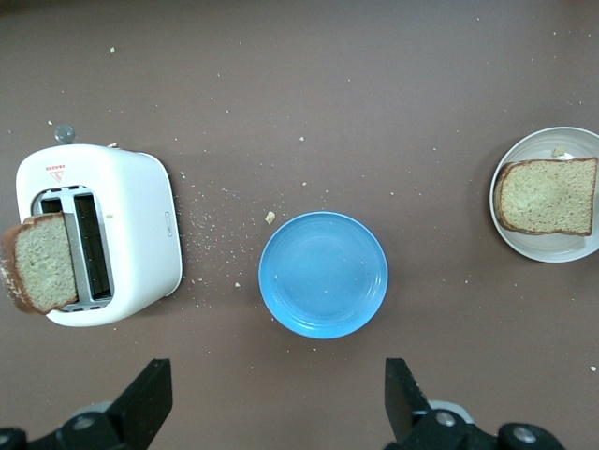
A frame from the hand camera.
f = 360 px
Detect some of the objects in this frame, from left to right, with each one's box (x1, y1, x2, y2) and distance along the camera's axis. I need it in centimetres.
- bread slice: [0, 213, 78, 314], 38.4 cm
- white toaster: [16, 144, 183, 326], 42.4 cm
- blue plate: [258, 212, 388, 338], 57.2 cm
- white plate: [489, 127, 599, 262], 53.2 cm
- bread slice: [494, 158, 598, 236], 52.8 cm

